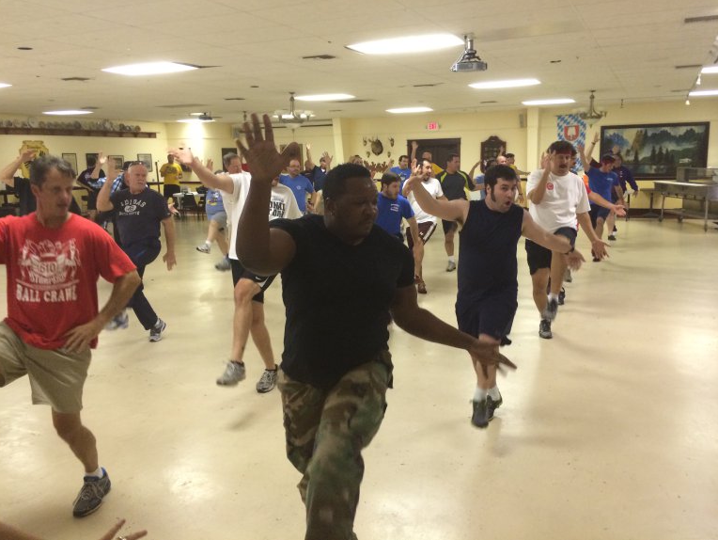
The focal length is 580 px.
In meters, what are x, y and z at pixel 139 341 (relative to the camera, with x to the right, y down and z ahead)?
(-2.01, 0.65, 5.33)

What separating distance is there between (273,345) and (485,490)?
9.10ft

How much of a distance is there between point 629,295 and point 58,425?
6106 millimetres

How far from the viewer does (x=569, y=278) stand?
755 cm

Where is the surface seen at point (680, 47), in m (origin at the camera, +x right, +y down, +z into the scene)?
(4.08, -2.82, 7.37)

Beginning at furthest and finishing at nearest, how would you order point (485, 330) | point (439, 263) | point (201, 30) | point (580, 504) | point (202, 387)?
1. point (439, 263)
2. point (201, 30)
3. point (202, 387)
4. point (485, 330)
5. point (580, 504)

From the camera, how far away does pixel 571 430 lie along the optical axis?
3.39 m

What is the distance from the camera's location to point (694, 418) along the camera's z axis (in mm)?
3521

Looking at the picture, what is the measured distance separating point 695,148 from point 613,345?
13179mm

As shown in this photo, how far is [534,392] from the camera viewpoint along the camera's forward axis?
3986 millimetres

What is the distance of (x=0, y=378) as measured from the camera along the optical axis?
2.37 metres

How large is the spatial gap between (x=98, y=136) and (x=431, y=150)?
10.4 meters

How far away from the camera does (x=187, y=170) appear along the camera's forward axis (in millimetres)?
20667

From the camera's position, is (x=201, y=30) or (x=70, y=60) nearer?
(x=201, y=30)

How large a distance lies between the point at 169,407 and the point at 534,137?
15.3 meters

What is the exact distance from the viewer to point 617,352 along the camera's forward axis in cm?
479

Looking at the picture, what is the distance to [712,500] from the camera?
104 inches

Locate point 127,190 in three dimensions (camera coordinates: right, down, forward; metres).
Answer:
(-2.10, -0.72, 5.27)

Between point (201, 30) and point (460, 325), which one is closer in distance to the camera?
point (460, 325)

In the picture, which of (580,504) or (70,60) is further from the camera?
(70,60)

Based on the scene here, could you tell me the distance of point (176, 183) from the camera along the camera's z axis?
16168 millimetres

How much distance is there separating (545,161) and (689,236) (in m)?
8.10

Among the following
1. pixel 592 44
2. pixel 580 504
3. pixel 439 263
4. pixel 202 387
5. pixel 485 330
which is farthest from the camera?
pixel 439 263
